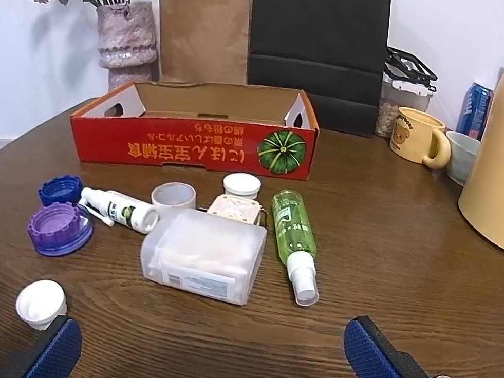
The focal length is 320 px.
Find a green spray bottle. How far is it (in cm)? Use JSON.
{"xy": [294, 234], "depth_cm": 25.5}
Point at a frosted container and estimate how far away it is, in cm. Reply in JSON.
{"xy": [199, 252], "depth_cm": 22.2}
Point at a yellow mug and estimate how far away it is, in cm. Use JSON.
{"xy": [419, 139], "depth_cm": 43.3}
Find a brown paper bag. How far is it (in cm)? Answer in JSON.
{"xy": [205, 23], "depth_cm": 54.3}
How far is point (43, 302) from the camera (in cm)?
20.7
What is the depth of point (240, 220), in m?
0.265
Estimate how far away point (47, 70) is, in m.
0.753
